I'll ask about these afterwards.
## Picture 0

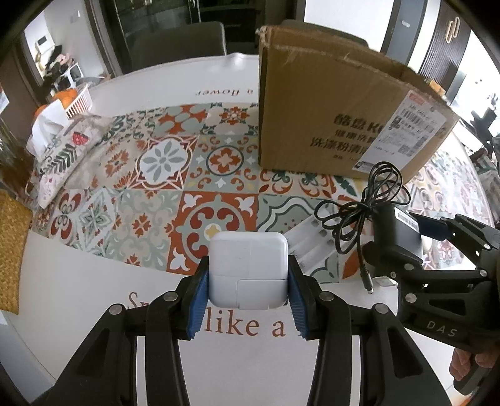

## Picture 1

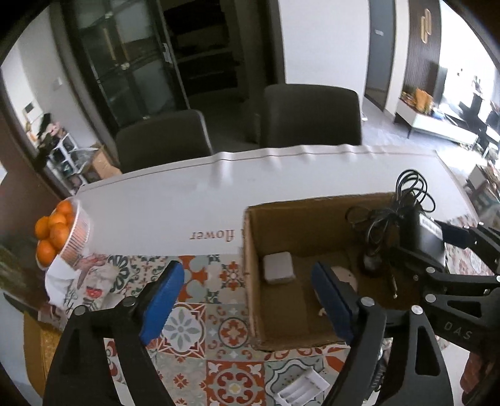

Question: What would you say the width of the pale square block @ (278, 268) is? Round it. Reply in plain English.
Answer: 5 centimetres

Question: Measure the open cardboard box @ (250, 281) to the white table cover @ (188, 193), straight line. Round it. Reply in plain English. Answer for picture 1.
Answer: approx 34 centimetres

